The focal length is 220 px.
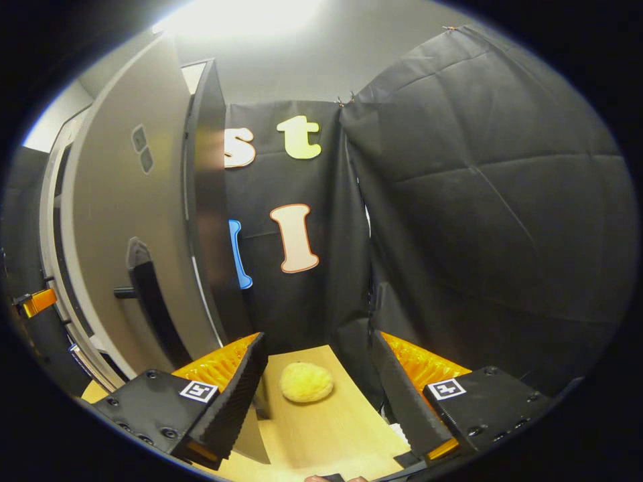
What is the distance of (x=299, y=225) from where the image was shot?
3.051 feet

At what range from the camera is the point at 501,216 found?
36.5 centimetres

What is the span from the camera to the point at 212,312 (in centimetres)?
32.4

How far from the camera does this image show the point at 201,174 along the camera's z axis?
337 mm

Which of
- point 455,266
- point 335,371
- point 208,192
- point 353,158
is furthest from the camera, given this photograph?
point 353,158

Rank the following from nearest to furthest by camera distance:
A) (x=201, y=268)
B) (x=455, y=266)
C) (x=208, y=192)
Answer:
(x=201, y=268) < (x=208, y=192) < (x=455, y=266)

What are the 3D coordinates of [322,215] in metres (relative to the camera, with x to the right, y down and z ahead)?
(0.005, -0.133, 0.972)

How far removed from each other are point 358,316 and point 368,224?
51.0 cm

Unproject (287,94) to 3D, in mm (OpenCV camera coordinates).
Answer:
(-189, -954, 947)

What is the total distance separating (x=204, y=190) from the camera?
354 millimetres

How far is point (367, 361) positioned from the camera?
0.94 meters

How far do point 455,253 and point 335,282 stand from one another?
58.6 centimetres

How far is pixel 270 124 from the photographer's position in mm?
895

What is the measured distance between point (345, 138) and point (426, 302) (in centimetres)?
93.7

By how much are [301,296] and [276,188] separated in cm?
56.0

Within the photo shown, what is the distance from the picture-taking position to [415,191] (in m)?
0.64

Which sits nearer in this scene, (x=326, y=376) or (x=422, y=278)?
(x=326, y=376)

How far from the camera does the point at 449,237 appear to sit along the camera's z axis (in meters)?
0.55

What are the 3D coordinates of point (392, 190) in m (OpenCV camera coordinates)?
(0.265, -0.216, 0.757)

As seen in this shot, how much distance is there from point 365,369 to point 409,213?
0.91 meters

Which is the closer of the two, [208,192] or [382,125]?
[208,192]

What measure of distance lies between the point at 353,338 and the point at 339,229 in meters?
0.62

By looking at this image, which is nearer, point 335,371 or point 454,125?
point 454,125
